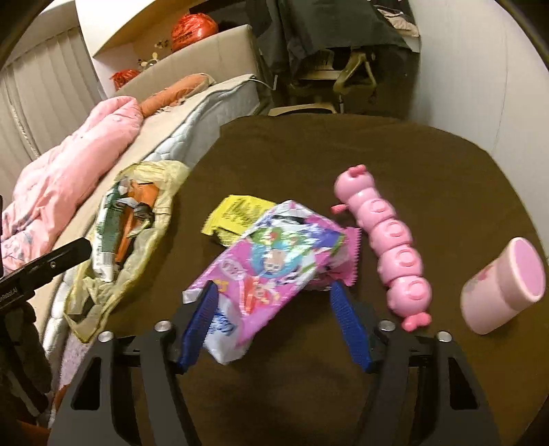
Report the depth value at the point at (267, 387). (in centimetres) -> Around 10.8 centimetres.
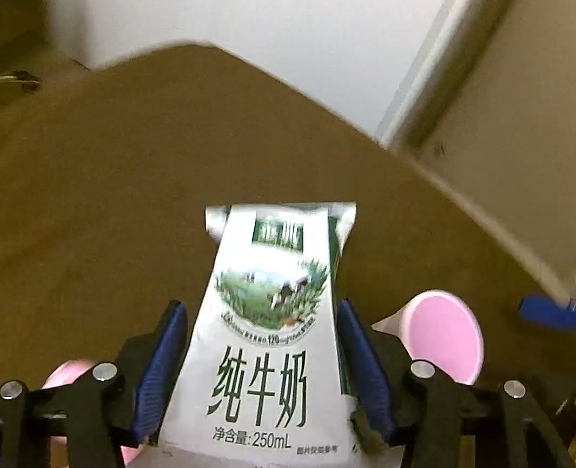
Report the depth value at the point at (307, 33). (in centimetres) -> Around 44.8 centimetres.
